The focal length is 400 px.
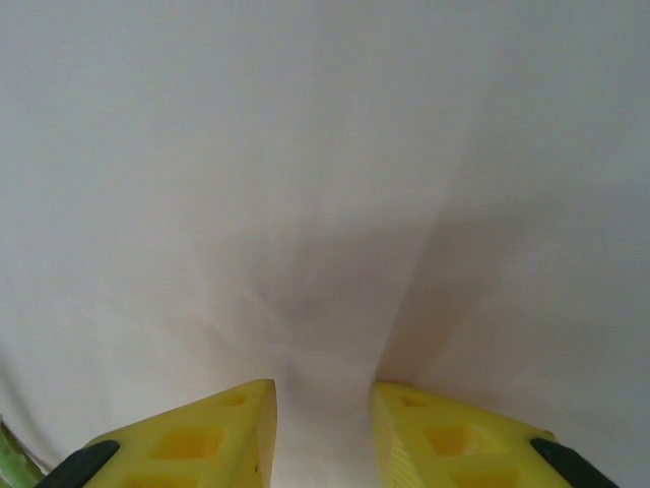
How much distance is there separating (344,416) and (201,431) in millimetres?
38

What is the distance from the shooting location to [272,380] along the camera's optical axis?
9.0 centimetres

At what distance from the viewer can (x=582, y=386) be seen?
77mm

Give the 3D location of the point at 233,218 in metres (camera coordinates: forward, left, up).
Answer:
(0.082, 0.019, 0.006)

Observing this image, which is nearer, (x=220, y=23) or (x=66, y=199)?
(x=220, y=23)

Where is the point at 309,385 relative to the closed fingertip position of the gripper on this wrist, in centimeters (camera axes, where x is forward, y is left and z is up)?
(0.2, 0.4, 0.3)

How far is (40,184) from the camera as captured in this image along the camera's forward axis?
9.1 centimetres

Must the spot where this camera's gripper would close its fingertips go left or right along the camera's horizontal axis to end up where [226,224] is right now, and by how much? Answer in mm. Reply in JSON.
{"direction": "left", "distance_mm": 21}

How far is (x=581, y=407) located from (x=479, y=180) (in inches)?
2.01

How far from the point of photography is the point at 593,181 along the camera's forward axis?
6.2 centimetres

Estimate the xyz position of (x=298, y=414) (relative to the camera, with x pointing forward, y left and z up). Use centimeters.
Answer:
(10.0, 0.7, -4.2)

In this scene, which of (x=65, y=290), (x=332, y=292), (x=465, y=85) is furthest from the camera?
(x=65, y=290)

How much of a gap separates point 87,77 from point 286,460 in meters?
0.102

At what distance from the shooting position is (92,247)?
96 millimetres

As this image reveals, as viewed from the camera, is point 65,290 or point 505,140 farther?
point 65,290

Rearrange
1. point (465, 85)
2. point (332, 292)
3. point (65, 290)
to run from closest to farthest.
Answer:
1. point (465, 85)
2. point (332, 292)
3. point (65, 290)

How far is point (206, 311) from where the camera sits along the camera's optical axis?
0.094m

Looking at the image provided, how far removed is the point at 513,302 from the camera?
73 millimetres

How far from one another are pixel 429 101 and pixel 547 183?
0.023 m

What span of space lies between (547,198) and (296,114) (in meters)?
0.045

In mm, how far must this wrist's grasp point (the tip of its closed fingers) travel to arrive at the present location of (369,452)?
20

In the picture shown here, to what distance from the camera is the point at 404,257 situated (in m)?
0.076

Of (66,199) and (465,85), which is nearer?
(465,85)

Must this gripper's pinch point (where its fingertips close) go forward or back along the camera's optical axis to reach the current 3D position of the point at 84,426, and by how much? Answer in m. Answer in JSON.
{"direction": "forward", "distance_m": 0.036}

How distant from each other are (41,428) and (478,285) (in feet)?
0.498

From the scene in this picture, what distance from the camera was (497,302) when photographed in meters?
0.074

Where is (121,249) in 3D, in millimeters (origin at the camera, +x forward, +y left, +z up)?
(93, 47, 0)
